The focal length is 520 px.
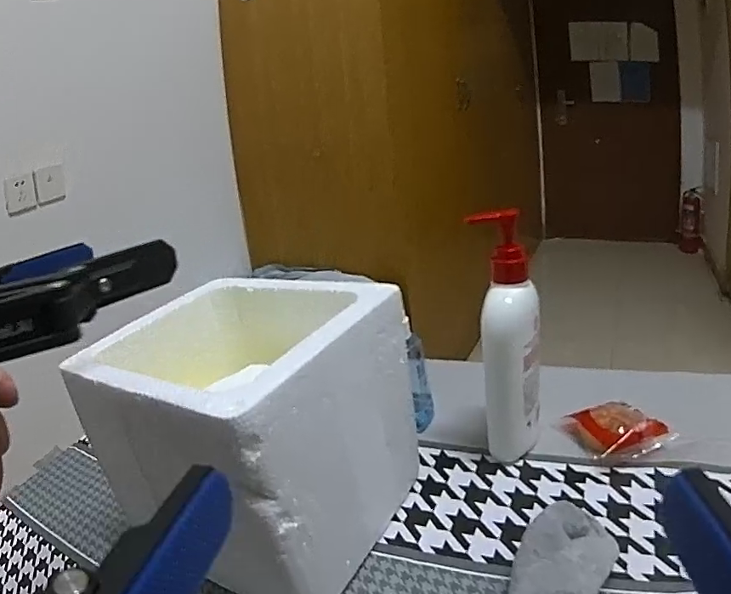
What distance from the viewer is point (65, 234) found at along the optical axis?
1152mm

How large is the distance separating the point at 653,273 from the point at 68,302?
10.560ft

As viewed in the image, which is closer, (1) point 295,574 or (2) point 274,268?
(1) point 295,574

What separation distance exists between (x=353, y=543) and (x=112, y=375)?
181 millimetres

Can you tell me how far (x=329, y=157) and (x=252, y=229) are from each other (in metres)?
0.407

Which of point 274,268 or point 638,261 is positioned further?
point 638,261

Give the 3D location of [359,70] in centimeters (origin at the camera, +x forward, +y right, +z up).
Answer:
(139.3, -3.2, 64.4)

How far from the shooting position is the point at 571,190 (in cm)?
356.4

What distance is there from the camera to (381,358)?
33.4cm

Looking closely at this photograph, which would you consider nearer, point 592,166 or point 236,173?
point 236,173

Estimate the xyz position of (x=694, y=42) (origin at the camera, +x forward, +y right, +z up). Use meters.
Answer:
(2.750, 2.181, 1.820)

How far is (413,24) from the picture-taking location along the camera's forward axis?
1501mm

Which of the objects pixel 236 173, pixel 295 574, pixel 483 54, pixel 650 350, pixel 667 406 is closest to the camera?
pixel 295 574

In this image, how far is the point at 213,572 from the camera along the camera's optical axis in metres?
0.304

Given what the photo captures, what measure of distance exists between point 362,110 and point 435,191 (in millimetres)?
452

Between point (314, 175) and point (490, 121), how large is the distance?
1184 mm

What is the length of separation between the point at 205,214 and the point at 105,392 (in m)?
1.414

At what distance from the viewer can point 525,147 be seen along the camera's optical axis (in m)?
3.116

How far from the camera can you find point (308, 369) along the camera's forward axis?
264 millimetres

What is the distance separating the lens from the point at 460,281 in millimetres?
2040

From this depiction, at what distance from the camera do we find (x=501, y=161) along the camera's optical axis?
259.4cm

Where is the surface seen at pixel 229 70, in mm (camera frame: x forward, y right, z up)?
(1582, -470, 749)

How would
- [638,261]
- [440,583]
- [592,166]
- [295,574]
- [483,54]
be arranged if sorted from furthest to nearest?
[592,166], [638,261], [483,54], [440,583], [295,574]
